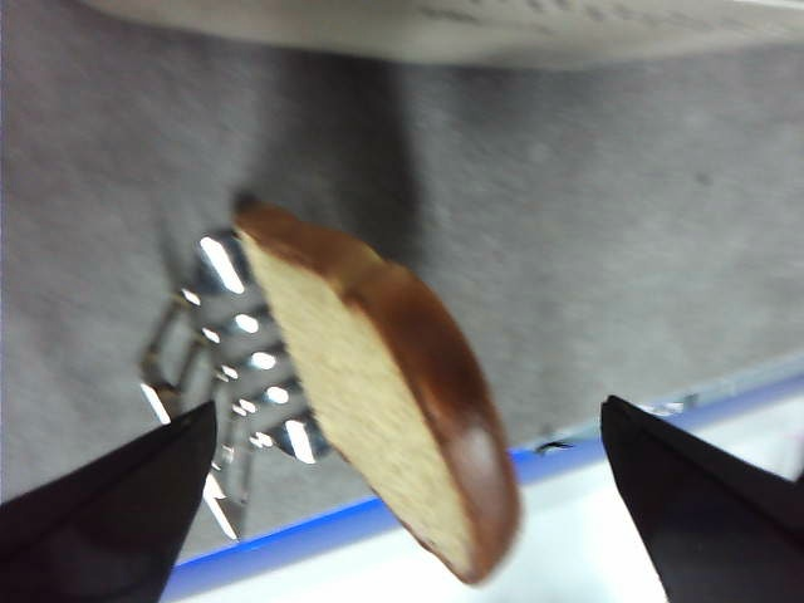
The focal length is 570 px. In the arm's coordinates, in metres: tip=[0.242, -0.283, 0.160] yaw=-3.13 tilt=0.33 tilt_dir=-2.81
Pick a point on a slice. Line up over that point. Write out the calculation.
Slice: pixel (378, 391)
Going straight down, the gripper lands at: (384, 394)
Gap right in the picture ≈ 0.001 m
Gap up in the picture ≈ -0.004 m
Picture right, in the arm's axes = (cos(yaw), sin(yaw)) = (cos(-3.13), sin(-3.13)) = (-1.000, -0.012)
Picture up, in the arm's axes = (-sin(yaw), cos(yaw)) = (0.012, -1.000)
Move = gap right * picture right + gap up * picture up = 0.001 * (-1.000, -0.012) + (-0.004) * (0.012, -1.000) = (-0.001, 0.004) m
Goal = tip + move = (0.242, -0.283) + (-0.001, 0.004) = (0.241, -0.279) m
Length of the move = sqrt((-0.001)^2 + 0.004^2) = 0.004 m
Lined up already (within 0.02 m)? 0.004 < 0.02, so yes
